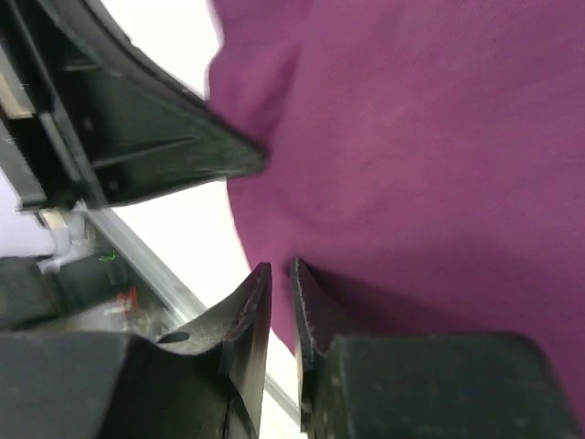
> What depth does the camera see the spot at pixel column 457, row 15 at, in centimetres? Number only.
9.6
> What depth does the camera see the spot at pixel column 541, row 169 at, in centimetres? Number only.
9.4
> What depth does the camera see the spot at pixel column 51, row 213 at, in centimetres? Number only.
15.4
